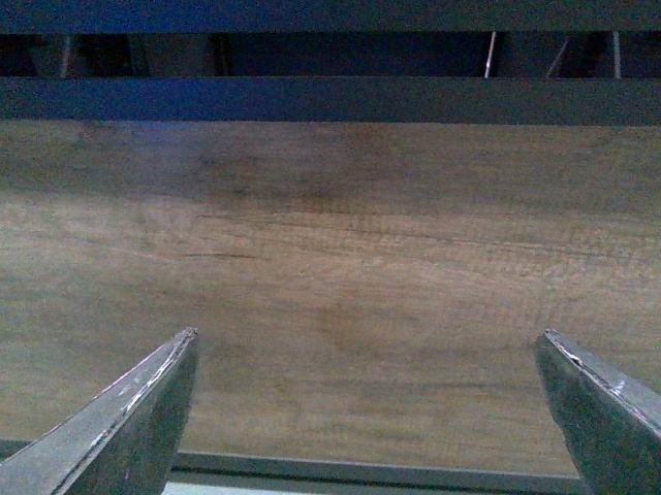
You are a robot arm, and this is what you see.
### What's the camera depth reading for the wood-grain panel @ (341, 267)?
34.1 centimetres

### What's the camera depth reading for the spot at pixel (340, 180)?
30.4 centimetres

### What's the camera depth reading for the spot at pixel (244, 382)?
42.9 centimetres

